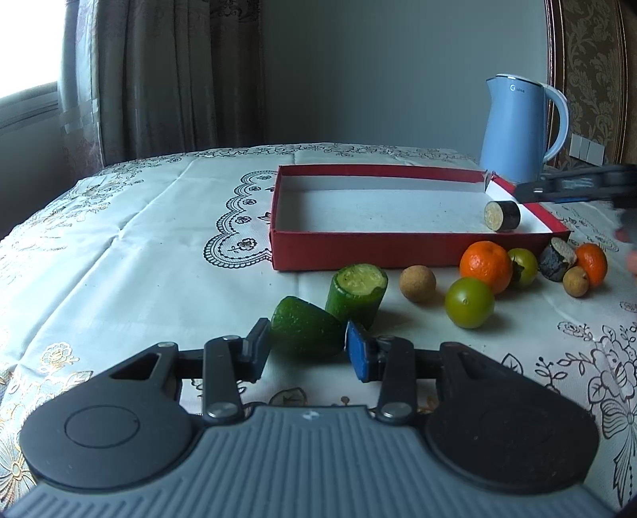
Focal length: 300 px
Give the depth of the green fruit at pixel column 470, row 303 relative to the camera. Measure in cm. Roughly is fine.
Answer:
About 16cm from the camera.
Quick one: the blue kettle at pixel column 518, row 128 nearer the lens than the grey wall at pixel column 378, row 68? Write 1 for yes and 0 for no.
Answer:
1
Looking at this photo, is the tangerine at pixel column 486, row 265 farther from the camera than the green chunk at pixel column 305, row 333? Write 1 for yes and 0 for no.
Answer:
1
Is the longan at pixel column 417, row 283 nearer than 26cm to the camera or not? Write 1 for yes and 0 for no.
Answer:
1
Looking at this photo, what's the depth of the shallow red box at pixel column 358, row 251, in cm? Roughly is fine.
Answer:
Roughly 22cm.
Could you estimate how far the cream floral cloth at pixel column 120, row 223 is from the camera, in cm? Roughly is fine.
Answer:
It's roughly 31cm from the lens.
